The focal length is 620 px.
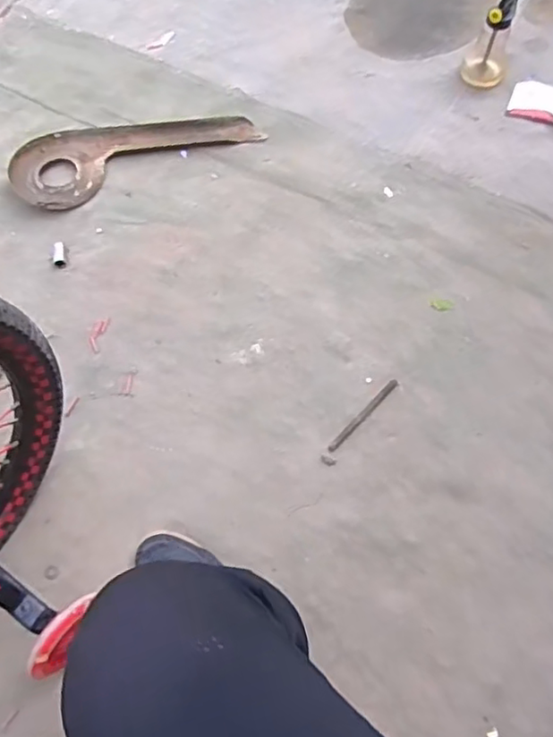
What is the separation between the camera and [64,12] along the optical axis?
1.266 m

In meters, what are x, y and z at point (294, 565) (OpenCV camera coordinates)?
(0.024, 0.254, 0.791)

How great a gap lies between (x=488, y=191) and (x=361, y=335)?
34.3 cm

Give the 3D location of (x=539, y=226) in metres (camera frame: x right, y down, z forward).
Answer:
(0.411, -0.222, 0.966)

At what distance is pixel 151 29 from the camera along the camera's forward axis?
1234 millimetres

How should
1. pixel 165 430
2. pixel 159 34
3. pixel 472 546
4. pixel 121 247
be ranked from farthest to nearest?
pixel 159 34
pixel 121 247
pixel 165 430
pixel 472 546

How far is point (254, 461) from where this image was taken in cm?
84.7

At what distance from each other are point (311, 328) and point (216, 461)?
0.247 metres

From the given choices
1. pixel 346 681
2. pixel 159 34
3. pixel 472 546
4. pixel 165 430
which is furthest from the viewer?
pixel 159 34

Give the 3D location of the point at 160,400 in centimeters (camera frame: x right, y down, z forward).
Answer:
(-17.1, 4.7, 90.6)

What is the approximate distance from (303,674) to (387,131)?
3.106ft

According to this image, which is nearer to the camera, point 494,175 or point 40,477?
point 40,477

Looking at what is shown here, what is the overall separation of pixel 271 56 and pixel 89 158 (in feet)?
1.329

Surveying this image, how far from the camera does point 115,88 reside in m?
1.161

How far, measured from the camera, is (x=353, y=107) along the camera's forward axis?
43.45 inches

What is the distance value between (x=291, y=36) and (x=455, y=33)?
1.030ft

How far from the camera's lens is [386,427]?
2.780 ft

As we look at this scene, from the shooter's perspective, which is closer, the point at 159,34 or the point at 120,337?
the point at 120,337

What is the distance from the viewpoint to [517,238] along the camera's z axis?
0.963 meters

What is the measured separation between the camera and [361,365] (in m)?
0.901

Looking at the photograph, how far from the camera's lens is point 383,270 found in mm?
965

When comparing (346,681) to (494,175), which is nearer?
(346,681)

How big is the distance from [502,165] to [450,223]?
166 millimetres
